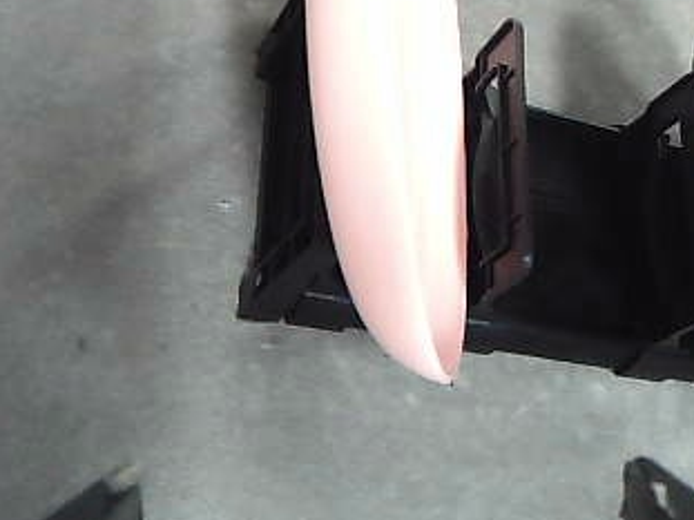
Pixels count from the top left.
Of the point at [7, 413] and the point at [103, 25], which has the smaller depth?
The point at [7, 413], I think.

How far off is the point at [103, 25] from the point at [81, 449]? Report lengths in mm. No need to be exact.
~167 millimeters

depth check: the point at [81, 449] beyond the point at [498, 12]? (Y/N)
N

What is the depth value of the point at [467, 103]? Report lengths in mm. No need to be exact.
About 427 millimeters from the camera.

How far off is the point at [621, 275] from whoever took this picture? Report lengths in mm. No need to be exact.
Somewhere near 442 millimeters.

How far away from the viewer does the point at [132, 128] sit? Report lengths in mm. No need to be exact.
Depth: 391 millimeters.

